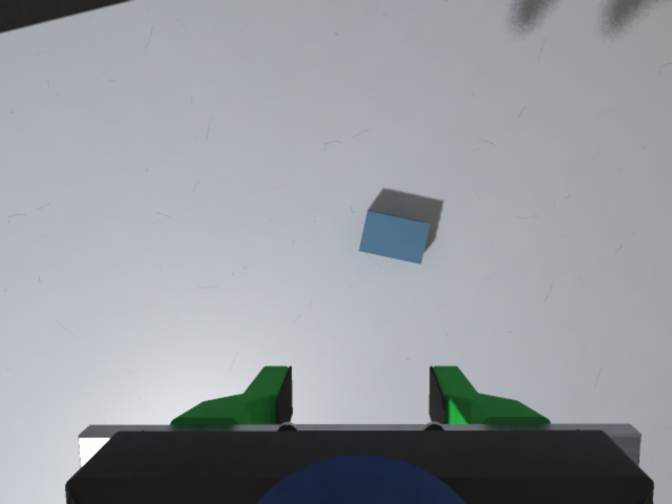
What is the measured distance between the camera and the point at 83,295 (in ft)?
1.345

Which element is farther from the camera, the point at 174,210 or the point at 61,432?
the point at 61,432

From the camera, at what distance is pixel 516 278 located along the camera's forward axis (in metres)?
0.380

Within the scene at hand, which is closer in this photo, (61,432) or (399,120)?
(399,120)

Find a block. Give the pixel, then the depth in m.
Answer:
[394,236], 0.361 m

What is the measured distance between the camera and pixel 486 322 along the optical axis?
0.386 metres

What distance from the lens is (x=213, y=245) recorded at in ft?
1.300

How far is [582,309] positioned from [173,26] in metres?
0.383

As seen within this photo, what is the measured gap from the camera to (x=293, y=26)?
1.217 feet

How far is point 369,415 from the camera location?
40.3 cm

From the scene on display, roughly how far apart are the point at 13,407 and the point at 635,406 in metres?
0.513

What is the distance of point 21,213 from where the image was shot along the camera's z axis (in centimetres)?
40.6

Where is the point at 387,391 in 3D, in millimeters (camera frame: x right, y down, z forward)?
(43, 114, 399)

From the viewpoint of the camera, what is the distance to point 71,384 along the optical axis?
0.420m

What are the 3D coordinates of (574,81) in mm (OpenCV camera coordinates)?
(179, -128, 359)

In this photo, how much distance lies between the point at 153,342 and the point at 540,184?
33.3cm

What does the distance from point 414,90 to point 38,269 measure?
0.330 m
